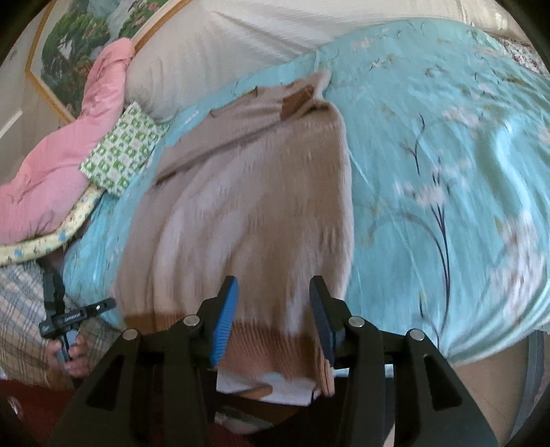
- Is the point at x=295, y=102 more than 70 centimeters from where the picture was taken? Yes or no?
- no
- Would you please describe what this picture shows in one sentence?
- A black two-fingered gripper is held over a brown knitted garment spread out on a bed with a light blue floral cover, with pink fabric and a green checked pillow off to the left.
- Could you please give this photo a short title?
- Brown sweater on a bed
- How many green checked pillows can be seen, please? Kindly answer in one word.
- One
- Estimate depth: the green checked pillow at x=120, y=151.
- 56.3 centimeters
